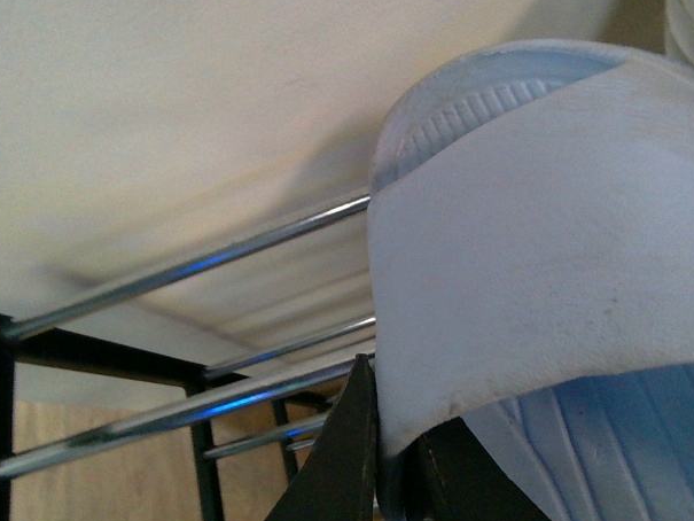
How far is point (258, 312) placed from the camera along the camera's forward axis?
0.39m

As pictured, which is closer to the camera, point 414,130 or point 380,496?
point 380,496

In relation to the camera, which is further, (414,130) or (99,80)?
(99,80)

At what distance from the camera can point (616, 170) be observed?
0.07 m

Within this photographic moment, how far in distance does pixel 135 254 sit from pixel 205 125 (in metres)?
0.10

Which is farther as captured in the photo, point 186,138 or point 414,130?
point 186,138

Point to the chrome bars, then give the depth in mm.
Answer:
(190, 267), 184 mm

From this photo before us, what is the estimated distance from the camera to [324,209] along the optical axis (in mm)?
175

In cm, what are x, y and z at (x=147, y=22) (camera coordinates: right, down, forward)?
(-6.1, -7.3, 14.0)

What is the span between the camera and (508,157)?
8.6 centimetres

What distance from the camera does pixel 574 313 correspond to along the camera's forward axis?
62 millimetres

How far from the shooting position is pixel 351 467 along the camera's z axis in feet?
0.21

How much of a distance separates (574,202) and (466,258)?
0.02m

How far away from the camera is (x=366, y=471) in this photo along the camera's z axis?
0.06m

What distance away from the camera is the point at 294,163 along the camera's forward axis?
21.1 cm

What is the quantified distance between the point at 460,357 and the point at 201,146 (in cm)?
15.6

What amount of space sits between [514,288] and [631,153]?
0.03 metres

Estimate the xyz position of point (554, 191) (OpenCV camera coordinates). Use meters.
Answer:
(0.035, -0.012, 0.076)
